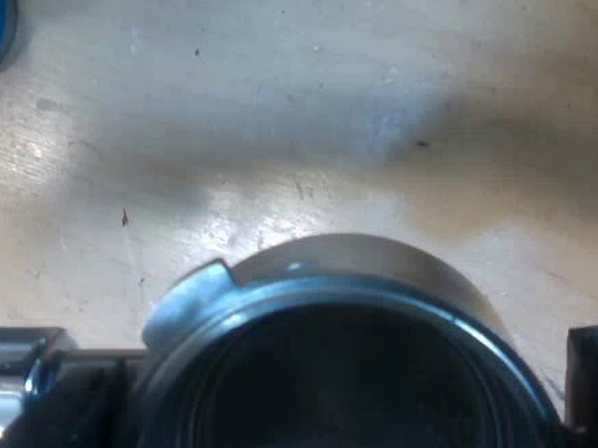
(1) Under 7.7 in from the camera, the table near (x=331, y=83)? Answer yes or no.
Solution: no
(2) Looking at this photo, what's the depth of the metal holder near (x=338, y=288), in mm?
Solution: Maybe 100 mm.
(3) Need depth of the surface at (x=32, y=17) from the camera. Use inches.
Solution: The depth is 10.8 in.
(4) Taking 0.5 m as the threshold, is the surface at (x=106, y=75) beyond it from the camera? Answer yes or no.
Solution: no
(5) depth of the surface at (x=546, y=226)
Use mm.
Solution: The depth is 246 mm.
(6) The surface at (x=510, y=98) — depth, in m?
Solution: I'd estimate 0.241 m.
